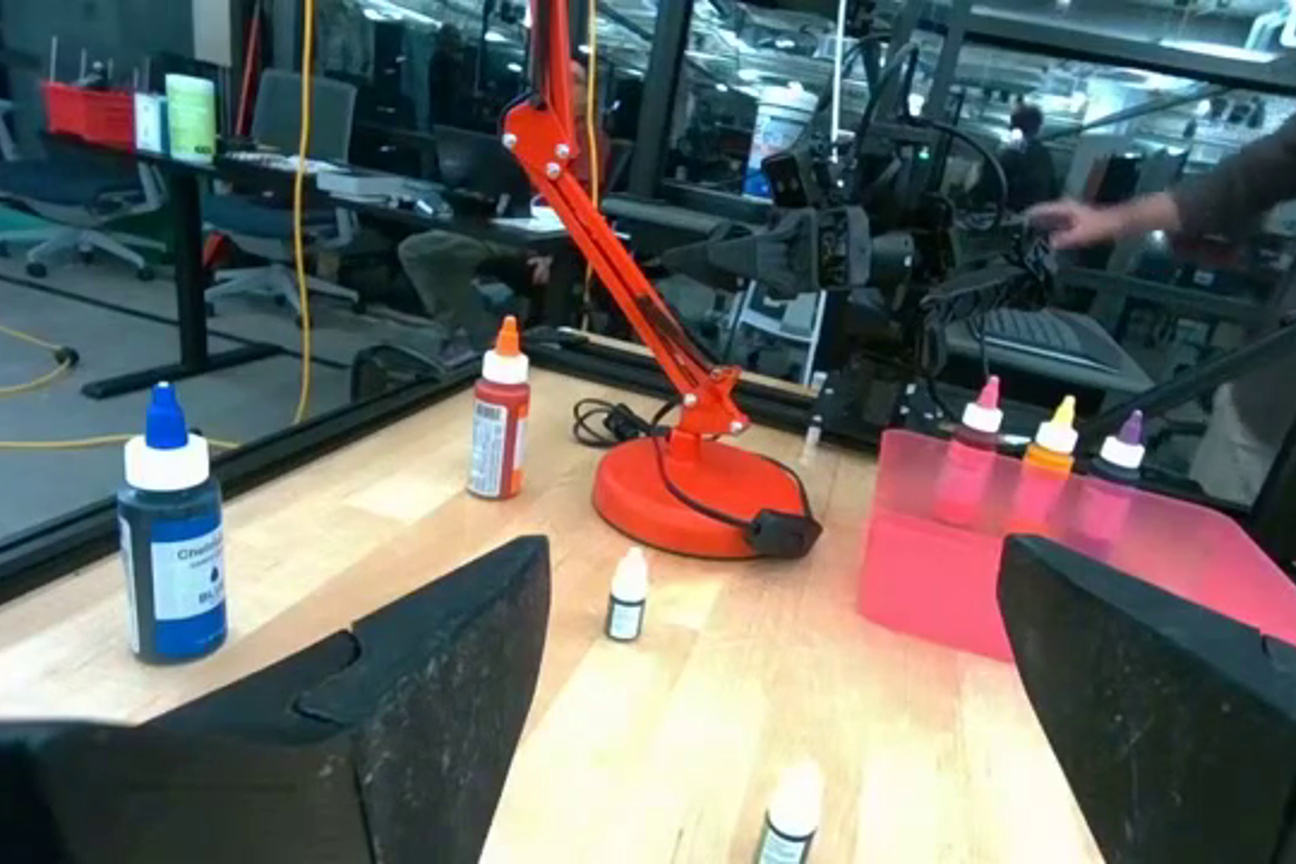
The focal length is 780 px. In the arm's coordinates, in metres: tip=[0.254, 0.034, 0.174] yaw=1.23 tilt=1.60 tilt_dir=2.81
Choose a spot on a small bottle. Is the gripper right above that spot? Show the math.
Small bottle: pixel (502, 394)
Going straight down, the gripper lands: below the image
Gap right in the image ≈ -0.125 m
Gap up in the image ≈ 0.376 m
Image right, in the arm's axes = (cos(yaw), sin(yaw)) = (cos(1.23), sin(1.23)) = (0.334, 0.942)
Image up, in the arm's axes = (-sin(yaw), cos(yaw)) = (-0.942, 0.334)
Move = gap right * image right + gap up * image up = -0.125 * (0.334, 0.942) + 0.376 * (-0.942, 0.334) = (-0.396, 0.008) m
Goal = tip + move = (0.254, 0.034) + (-0.396, 0.008) = (-0.142, 0.042) m
Distance to move = sqrt((-0.396)^2 + 0.008^2) = 0.396 m
Lined up (within 0.02 m)? 0.396 >= 0.02, so no
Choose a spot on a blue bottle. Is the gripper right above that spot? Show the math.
Blue bottle: pixel (166, 500)
Going straight down, the gripper lands: below the image
Gap right in the image ≈ -0.206 m
Gap up in the image ≈ 0.180 m
Image right, in the arm's axes = (cos(yaw), sin(yaw)) = (cos(1.23), sin(1.23)) = (0.334, 0.942)
Image up, in the arm's axes = (-sin(yaw), cos(yaw)) = (-0.942, 0.334)
Move = gap right * image right + gap up * image up = -0.206 * (0.334, 0.942) + 0.180 * (-0.942, 0.334) = (-0.238, -0.134) m
Goal = tip + move = (0.254, 0.034) + (-0.238, -0.134) = (0.016, -0.100) m
Distance to move = sqrt((-0.238)^2 + (-0.134)^2) = 0.273 m
Lined up (within 0.02 m)? 0.273 >= 0.02, so no
